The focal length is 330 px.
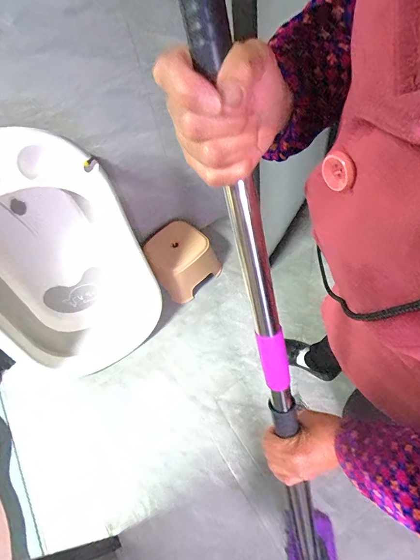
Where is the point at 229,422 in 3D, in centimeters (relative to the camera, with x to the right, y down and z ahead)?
(6.7, 49.0, 114.4)

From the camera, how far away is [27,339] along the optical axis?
1.164m

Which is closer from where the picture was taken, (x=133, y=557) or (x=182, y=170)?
(x=133, y=557)

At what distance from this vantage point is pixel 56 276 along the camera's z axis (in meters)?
1.207

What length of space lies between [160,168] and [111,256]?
0.396 meters

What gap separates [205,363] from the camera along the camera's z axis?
127.8cm

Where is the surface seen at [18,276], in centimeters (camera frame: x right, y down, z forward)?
(-63.0, -1.2, 109.8)

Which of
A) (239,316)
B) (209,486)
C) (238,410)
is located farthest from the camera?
(239,316)

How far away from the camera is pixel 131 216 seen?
132.8 cm

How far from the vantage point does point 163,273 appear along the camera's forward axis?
1393mm

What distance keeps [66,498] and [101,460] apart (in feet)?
0.846

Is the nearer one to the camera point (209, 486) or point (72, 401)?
point (209, 486)

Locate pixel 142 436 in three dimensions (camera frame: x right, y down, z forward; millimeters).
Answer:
(-228, 524, 1117)

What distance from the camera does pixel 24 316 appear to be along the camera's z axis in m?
1.163

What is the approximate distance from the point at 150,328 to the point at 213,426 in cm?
46.9

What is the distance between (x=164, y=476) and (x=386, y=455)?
2.954 ft

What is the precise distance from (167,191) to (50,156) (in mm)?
647

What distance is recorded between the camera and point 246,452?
1074 mm

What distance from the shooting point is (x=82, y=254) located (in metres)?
1.225

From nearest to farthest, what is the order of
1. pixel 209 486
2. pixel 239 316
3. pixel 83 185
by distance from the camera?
pixel 83 185 → pixel 209 486 → pixel 239 316

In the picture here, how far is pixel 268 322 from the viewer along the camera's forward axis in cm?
31.3

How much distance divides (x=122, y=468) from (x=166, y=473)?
0.141m

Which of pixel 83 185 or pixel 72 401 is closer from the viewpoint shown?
pixel 83 185
